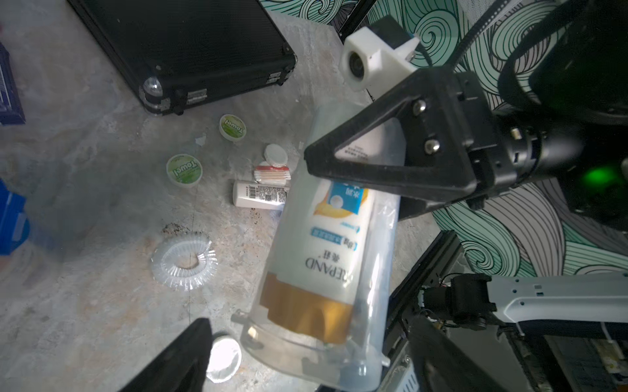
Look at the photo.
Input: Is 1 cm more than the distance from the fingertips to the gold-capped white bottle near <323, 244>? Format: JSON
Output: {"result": false}
